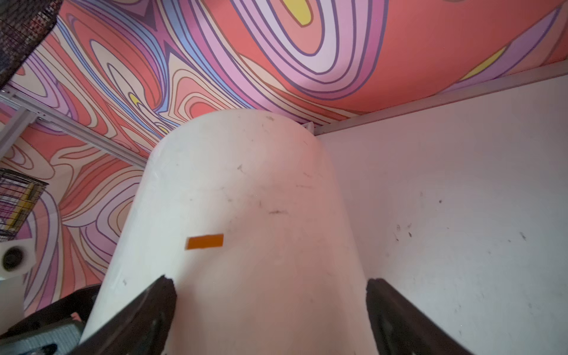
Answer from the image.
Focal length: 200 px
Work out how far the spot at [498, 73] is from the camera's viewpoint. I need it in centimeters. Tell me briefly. The spot at [498, 73] is at a depth of 29.3 centimeters.
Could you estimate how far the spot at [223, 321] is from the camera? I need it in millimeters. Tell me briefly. Measured from the camera, the spot at [223, 321] is 85 millimeters away.
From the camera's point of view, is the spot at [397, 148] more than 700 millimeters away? nope
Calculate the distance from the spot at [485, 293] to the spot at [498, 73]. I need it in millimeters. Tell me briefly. The spot at [485, 293] and the spot at [498, 73] are 292 millimeters apart.
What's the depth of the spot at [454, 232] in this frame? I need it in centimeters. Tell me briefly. In this image, the depth of the spot at [454, 232] is roughly 23.9 centimeters.
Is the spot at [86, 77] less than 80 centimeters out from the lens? yep
